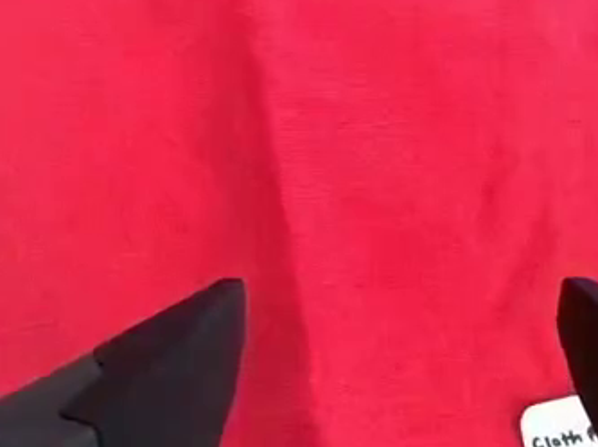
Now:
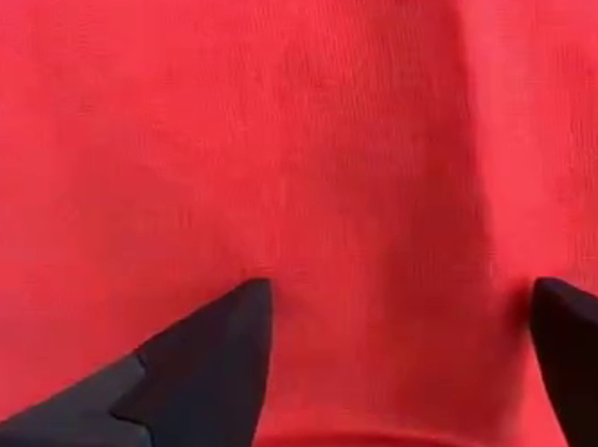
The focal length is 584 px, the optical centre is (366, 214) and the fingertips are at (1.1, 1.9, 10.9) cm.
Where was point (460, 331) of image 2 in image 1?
[290, 405]
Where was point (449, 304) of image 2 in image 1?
[280, 384]
